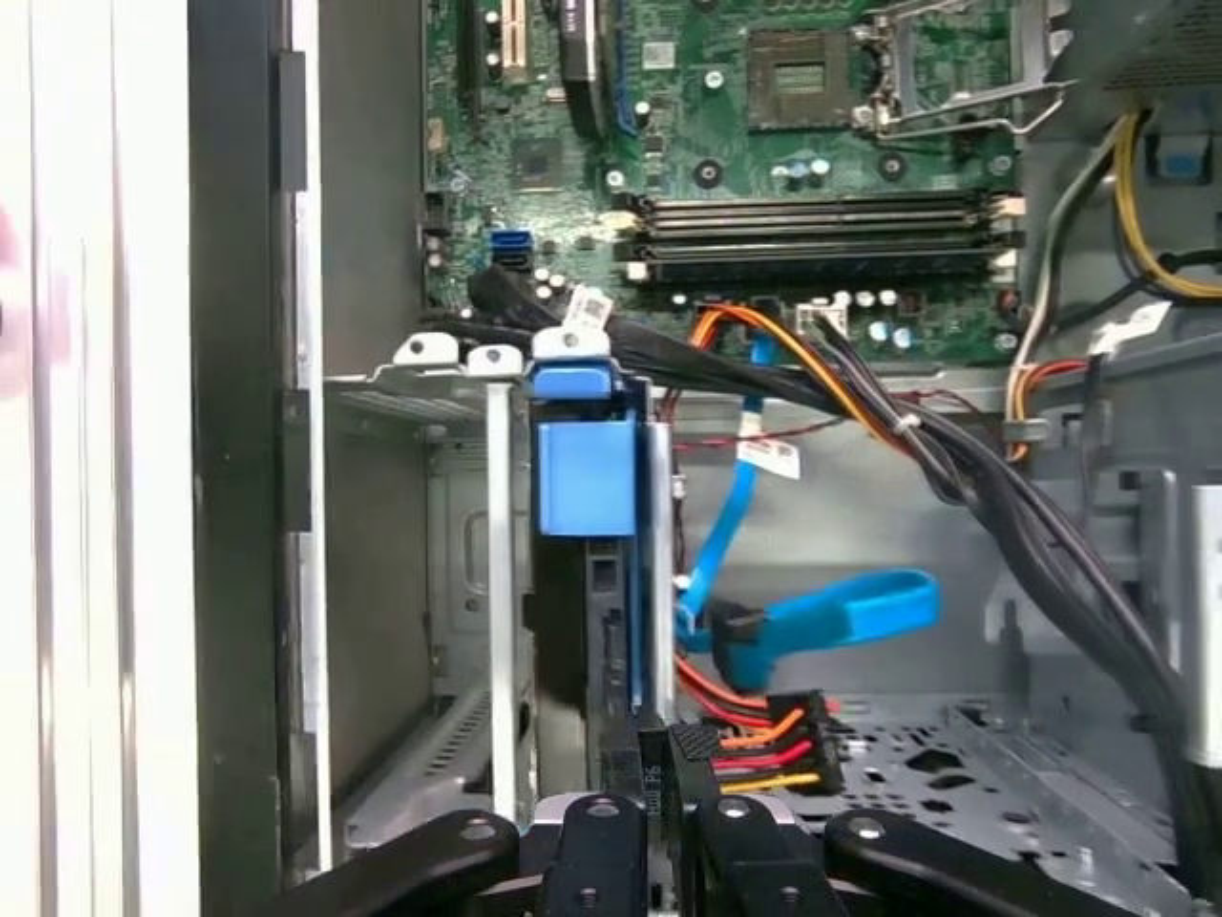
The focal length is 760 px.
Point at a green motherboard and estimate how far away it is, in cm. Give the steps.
Position in the image: (715, 132)
Opposite edges: (427, 178), (1017, 183)
Span in pixels = sqrt((1017 - 427)^2 + (183 - 178)^2) = 590 px
Actual span: about 24.3 cm
Depth = focal length * actual span / span in pixels = 760 * 24.3 / 590 = 31.3 cm
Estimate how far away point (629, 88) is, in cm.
31.6
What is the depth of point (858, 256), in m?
0.28
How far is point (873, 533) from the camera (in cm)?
32.5
